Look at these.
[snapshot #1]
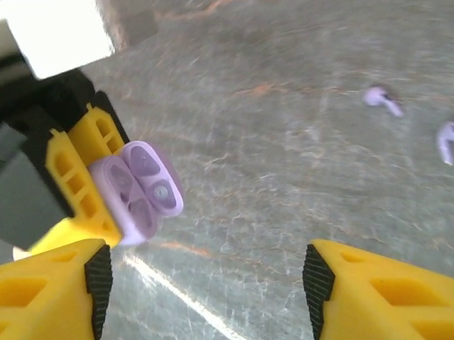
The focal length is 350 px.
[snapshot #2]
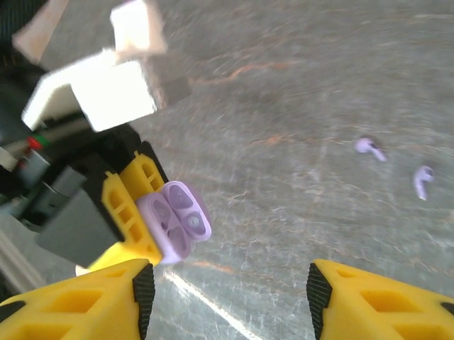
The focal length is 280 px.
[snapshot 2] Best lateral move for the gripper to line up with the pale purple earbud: right.
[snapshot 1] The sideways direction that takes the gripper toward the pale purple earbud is right.
